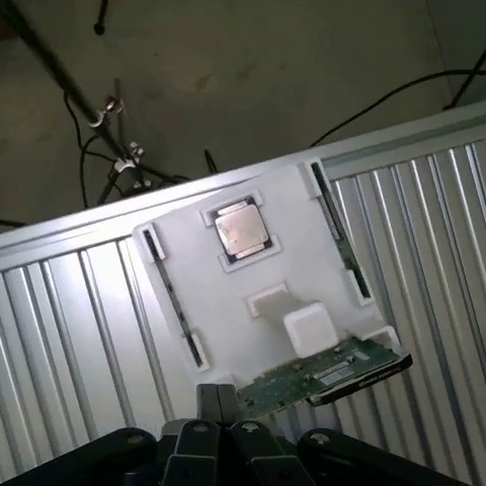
(1) If the square silver processor chip at (240, 230) were moved to the other side of the ram, which way would it travel in the picture, left or right?
(1) right
(2) left
Solution: (1)
(2) Listing them right to left as the camera sees them, which should I name first, the ram or the square silver processor chip at (240, 230)?
(1) the ram
(2) the square silver processor chip
Solution: (1)
